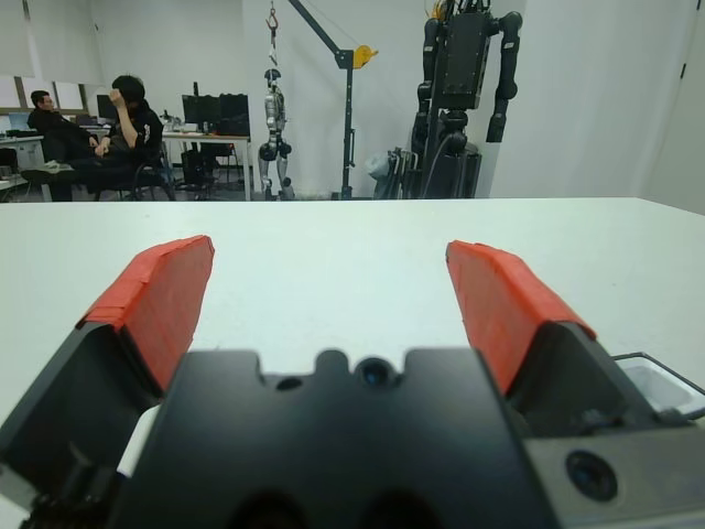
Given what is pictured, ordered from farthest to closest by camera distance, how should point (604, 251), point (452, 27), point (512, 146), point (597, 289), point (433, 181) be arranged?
point (512, 146)
point (433, 181)
point (452, 27)
point (604, 251)
point (597, 289)

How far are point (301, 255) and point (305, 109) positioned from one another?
297.9 centimetres

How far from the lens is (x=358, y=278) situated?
0.36m

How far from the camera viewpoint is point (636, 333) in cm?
27.1

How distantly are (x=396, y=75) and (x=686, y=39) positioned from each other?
79.26 inches

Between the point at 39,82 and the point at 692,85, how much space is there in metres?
5.29

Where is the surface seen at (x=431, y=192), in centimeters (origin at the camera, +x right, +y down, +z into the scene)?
(59.4, -50.4, 197.1)

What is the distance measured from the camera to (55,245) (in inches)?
16.50

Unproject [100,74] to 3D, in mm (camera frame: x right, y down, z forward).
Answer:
(-2519, -2213, 3568)

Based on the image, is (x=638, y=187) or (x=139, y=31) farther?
(x=139, y=31)

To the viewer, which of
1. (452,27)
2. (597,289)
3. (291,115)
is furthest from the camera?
(291,115)

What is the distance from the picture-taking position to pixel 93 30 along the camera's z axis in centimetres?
339.9

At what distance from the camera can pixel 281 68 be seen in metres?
2.88

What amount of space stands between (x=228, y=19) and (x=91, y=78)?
5.276 feet

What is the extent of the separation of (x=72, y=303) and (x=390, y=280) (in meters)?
0.29

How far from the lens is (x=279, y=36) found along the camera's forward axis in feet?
9.14

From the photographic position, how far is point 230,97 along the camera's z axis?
11.500 feet

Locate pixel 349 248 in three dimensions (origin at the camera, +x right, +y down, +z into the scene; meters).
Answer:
(0.025, -0.039, 0.448)

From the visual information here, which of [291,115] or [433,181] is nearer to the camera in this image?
[433,181]

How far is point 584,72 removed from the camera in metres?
2.18

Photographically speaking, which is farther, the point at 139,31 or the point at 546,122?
the point at 139,31

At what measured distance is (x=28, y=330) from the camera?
245 mm

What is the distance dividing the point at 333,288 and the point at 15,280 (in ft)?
1.03
